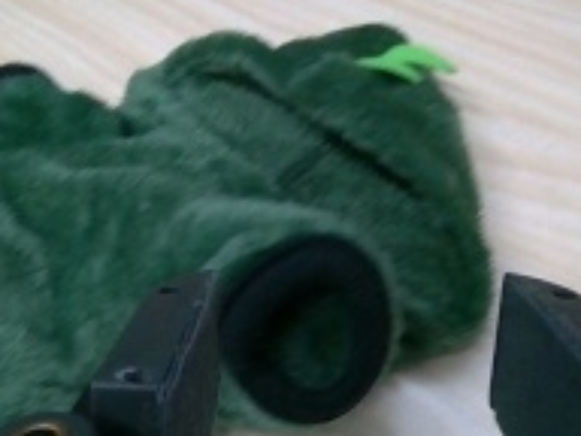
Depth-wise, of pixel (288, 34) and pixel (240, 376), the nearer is pixel (240, 376).
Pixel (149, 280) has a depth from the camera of 15 cm.
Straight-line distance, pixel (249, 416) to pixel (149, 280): 4 cm.
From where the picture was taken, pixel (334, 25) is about 28 cm away.
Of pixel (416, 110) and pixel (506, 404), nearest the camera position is pixel (506, 404).
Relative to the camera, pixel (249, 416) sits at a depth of 16 cm.
